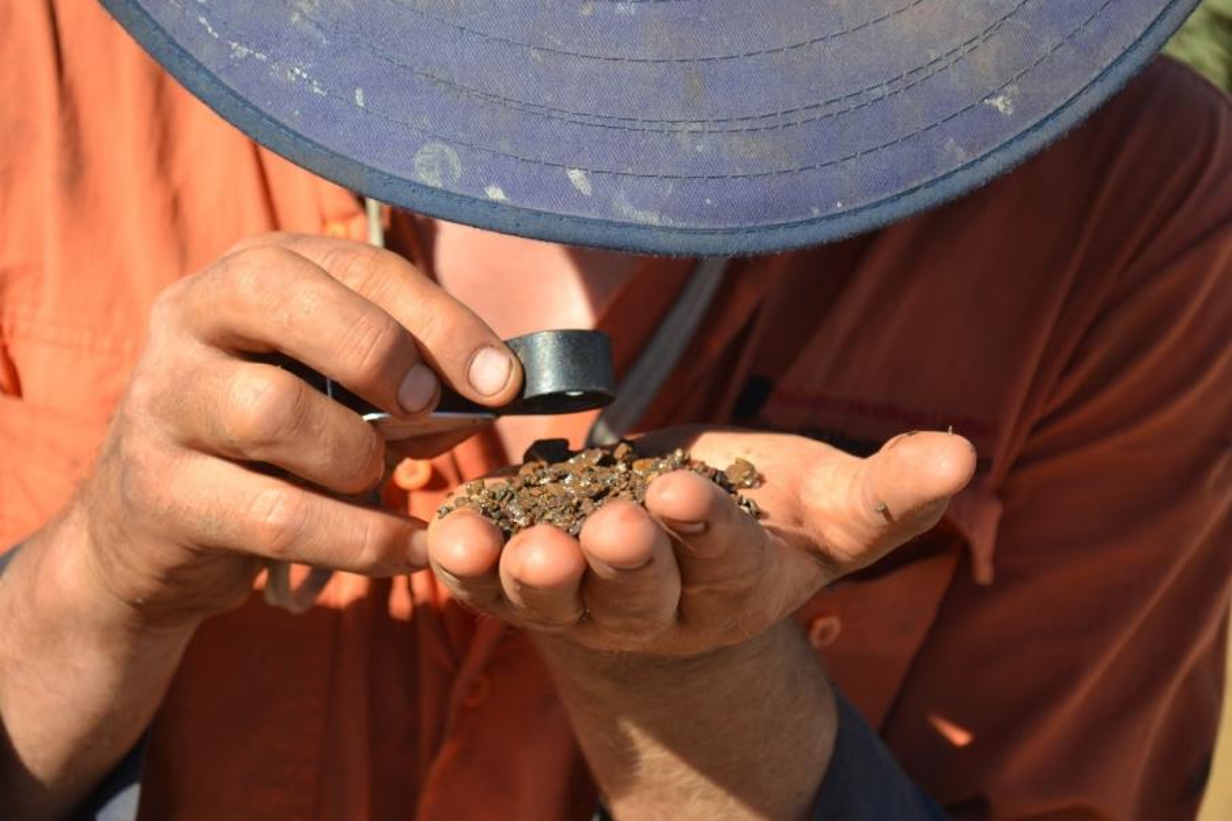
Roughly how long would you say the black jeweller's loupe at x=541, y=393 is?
The longest measurement of the black jeweller's loupe at x=541, y=393 is around 3.0 in.
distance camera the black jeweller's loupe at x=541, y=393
Along the camera's viewing axis, the black jeweller's loupe at x=541, y=393 is 23.2 in out.
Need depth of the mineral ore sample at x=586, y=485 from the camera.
The range from the camera to the mineral ore sample at x=586, y=485 is 24.8 in.
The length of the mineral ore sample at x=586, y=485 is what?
Taking its longest dimension, the mineral ore sample at x=586, y=485 measures about 3.7 in.
